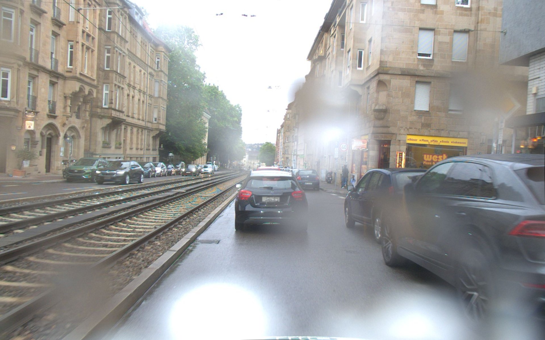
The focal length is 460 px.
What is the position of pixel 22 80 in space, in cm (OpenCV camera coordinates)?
(-1650, -539, 2970)

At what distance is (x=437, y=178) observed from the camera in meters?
6.09

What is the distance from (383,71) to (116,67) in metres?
28.5

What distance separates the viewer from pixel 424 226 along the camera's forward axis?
5984mm

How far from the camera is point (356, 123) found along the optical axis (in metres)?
35.5

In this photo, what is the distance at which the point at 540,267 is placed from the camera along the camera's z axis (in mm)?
3621

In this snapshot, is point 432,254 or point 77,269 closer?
point 432,254

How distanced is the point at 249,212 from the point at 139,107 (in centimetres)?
5147

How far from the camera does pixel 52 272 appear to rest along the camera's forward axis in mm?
6439

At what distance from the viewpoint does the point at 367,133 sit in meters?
31.8

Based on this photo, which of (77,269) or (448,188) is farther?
(77,269)

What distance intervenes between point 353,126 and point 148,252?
30593mm

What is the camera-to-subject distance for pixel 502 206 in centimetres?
421

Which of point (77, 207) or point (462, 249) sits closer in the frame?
point (462, 249)

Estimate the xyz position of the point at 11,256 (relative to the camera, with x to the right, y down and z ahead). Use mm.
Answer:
(-3969, 1278, 6859)

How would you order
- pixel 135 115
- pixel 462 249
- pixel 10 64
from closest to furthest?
pixel 462 249 → pixel 10 64 → pixel 135 115

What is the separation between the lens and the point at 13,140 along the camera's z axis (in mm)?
29448

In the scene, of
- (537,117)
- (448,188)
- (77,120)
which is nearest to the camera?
(448,188)

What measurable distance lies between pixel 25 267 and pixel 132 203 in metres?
8.92

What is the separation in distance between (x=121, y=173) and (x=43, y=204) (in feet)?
50.0

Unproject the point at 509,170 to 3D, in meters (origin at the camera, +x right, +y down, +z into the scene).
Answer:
(2.24, 0.03, 4.43)

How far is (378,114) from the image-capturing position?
94.9ft

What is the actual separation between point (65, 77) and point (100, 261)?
106 feet
